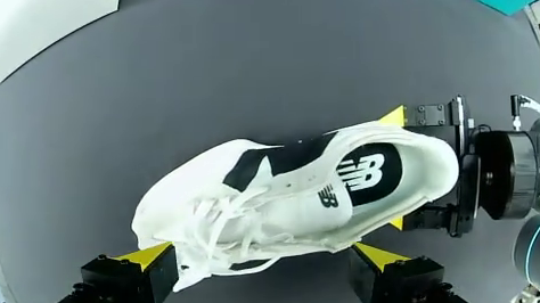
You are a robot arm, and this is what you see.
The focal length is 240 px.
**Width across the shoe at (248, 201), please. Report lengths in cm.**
9

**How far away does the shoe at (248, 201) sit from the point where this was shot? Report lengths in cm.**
18

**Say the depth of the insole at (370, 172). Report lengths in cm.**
21

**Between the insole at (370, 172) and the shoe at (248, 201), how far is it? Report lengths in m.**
0.12

